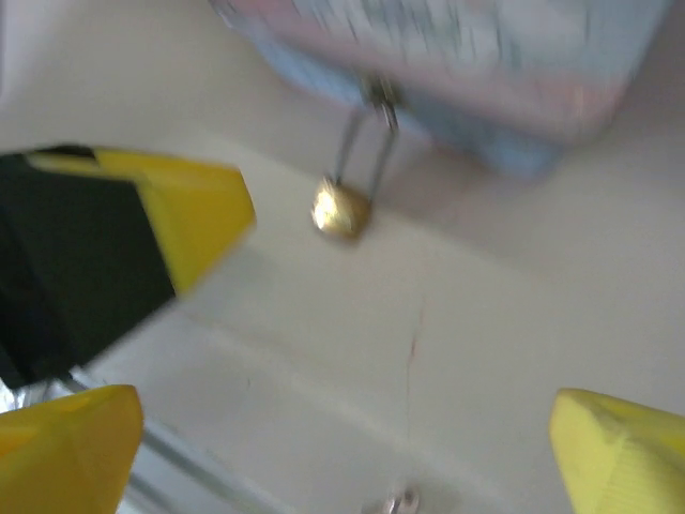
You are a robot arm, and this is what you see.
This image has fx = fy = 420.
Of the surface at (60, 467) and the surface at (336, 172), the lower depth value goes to the surface at (60, 467).
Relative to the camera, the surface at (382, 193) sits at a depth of 237 mm.
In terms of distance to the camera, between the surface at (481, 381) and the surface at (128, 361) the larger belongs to the surface at (128, 361).
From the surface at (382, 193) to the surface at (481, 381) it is 114 mm.
